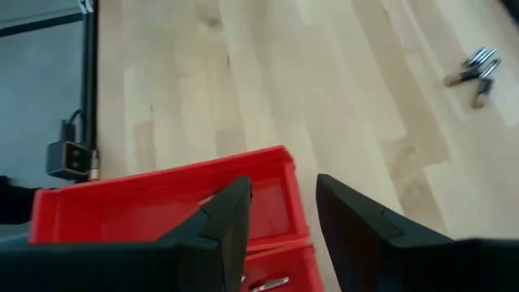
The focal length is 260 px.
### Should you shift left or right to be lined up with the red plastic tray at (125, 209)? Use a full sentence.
To line up with the red plastic tray at (125, 209), the gripper must shift left.

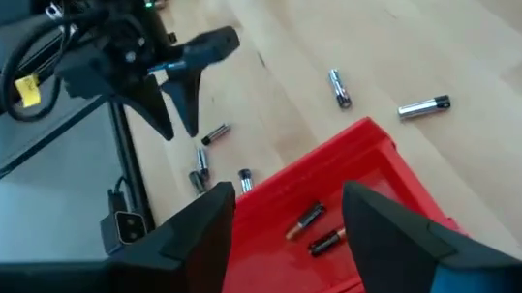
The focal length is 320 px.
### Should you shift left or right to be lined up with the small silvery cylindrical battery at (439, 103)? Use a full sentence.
To line up with the small silvery cylindrical battery at (439, 103), the gripper must shift right.

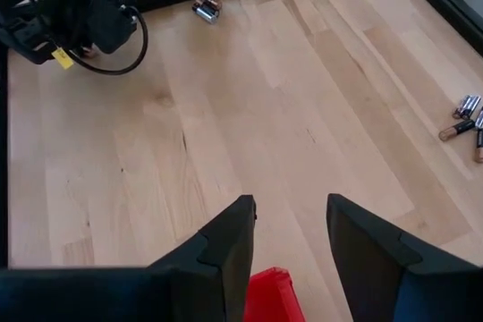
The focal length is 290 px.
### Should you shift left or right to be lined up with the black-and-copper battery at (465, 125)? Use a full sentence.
To line up with the black-and-copper battery at (465, 125), the gripper must shift right.

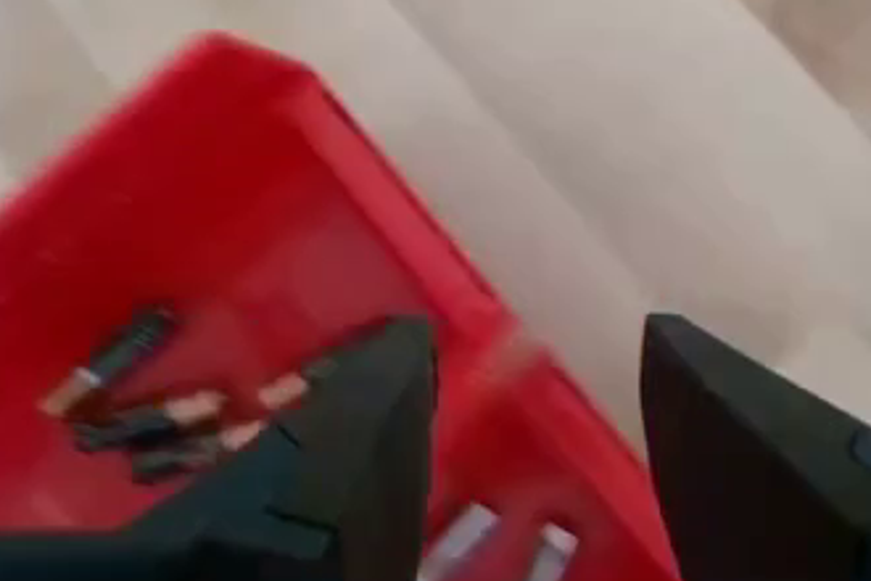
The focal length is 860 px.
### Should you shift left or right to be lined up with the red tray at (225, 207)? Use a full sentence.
To line up with the red tray at (225, 207), the gripper must shift left.

